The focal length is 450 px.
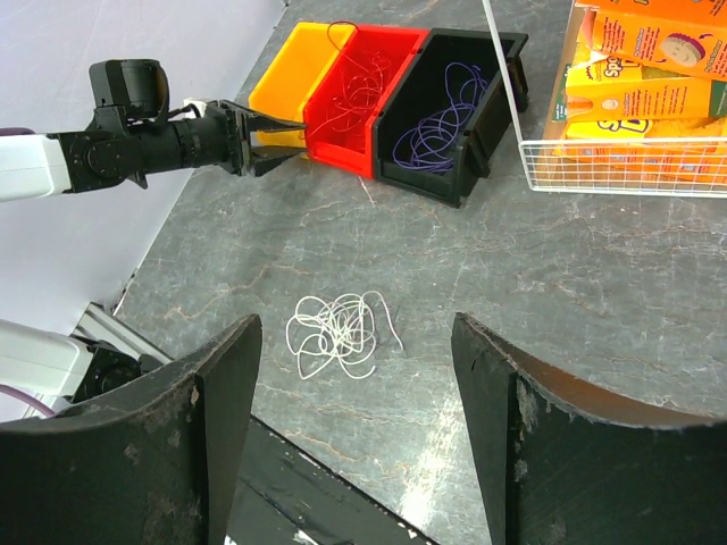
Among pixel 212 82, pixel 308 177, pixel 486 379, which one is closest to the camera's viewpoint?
pixel 486 379

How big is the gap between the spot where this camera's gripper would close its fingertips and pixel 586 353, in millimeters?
308

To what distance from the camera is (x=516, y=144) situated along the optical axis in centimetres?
49.0

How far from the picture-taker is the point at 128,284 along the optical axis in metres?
0.75

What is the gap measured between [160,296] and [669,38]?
0.68 metres

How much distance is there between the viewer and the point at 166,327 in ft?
2.15

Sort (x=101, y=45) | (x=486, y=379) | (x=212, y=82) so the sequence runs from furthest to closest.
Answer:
1. (x=212, y=82)
2. (x=101, y=45)
3. (x=486, y=379)

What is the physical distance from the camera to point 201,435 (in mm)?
92

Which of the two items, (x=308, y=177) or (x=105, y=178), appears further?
(x=308, y=177)

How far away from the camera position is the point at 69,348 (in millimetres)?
459

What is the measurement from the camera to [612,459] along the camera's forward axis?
0.06m

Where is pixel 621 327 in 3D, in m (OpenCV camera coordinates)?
(0.222, 0.046, 0.375)

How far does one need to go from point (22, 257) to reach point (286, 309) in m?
0.45

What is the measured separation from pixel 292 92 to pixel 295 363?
0.41 m

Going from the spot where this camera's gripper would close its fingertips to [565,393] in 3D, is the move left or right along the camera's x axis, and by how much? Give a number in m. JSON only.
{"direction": "right", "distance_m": 0.040}

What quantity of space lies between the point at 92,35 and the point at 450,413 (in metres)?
0.75

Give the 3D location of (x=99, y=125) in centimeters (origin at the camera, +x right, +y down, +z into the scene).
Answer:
(-27.5, -15.5, 46.1)

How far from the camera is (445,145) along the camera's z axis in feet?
1.69

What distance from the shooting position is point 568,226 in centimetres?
42.9

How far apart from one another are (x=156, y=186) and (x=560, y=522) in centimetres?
86.9

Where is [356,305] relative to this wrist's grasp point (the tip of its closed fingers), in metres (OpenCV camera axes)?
(-0.004, 0.019, 0.362)

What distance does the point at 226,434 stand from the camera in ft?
0.36

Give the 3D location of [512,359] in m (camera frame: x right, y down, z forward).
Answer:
(0.035, 0.020, 0.102)

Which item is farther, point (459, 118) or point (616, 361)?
point (459, 118)

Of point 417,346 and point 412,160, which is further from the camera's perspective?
point 412,160

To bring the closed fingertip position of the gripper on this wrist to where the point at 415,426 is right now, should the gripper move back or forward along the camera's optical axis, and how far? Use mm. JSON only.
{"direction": "forward", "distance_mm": 278}
